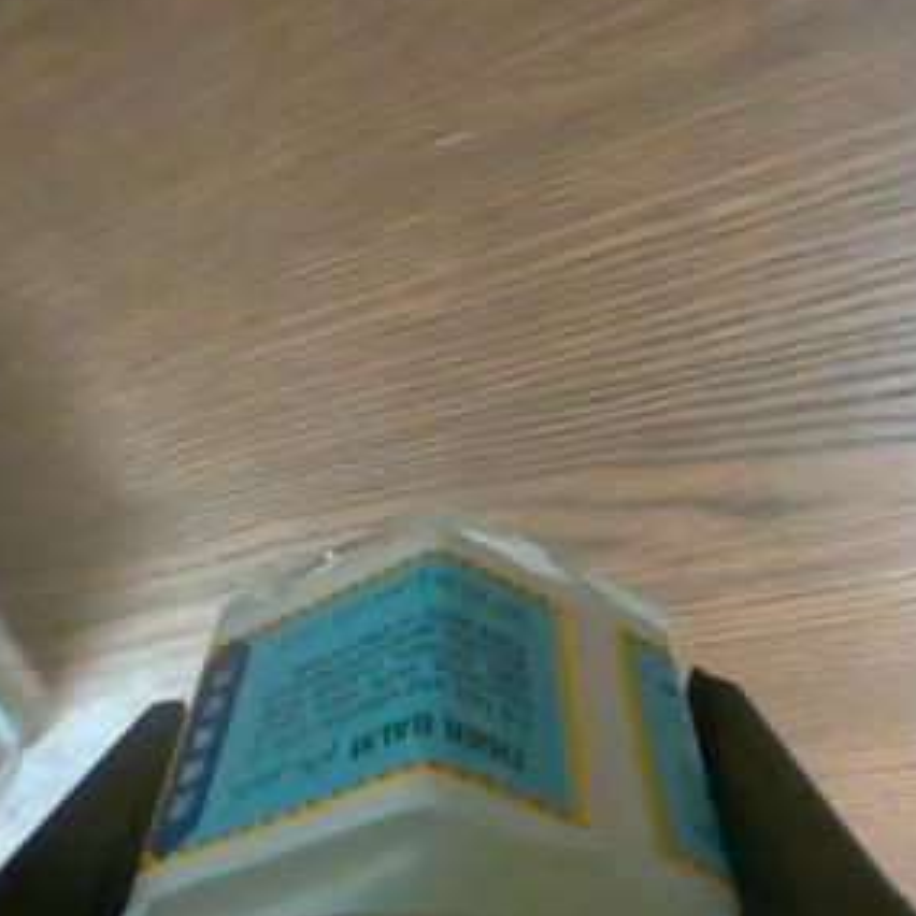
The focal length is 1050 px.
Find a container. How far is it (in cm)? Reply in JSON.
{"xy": [437, 791], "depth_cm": 6.5}
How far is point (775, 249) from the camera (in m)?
0.185
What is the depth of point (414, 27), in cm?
18.3
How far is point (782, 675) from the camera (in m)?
0.230
